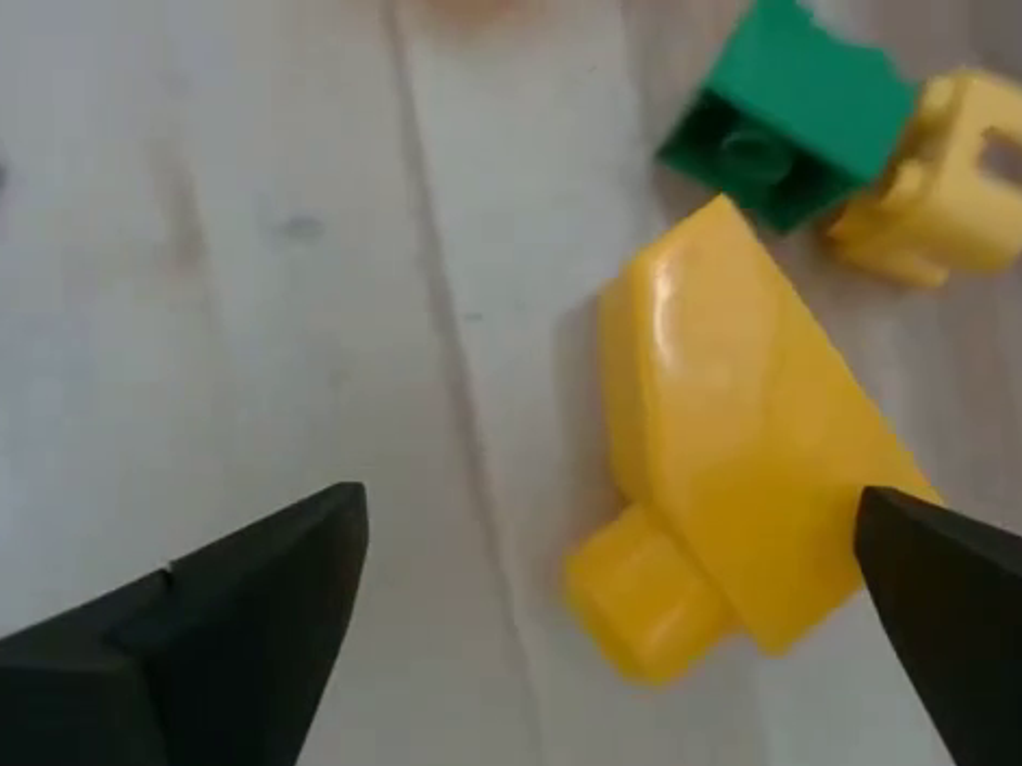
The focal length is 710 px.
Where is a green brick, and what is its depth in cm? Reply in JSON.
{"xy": [793, 126], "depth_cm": 11.0}
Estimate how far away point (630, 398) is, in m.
0.116
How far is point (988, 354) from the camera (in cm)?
14.6
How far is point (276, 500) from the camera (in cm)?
12.7
